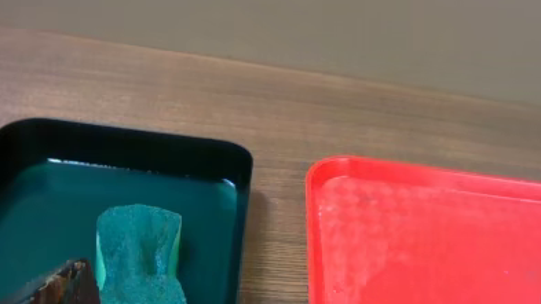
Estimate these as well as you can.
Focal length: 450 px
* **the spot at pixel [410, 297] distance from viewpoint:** 30.9 centimeters.
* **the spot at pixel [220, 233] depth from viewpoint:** 33.7 centimeters.
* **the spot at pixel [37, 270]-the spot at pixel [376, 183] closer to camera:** The spot at pixel [37, 270].
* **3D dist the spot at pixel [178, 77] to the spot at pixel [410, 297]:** 35.8 centimeters.
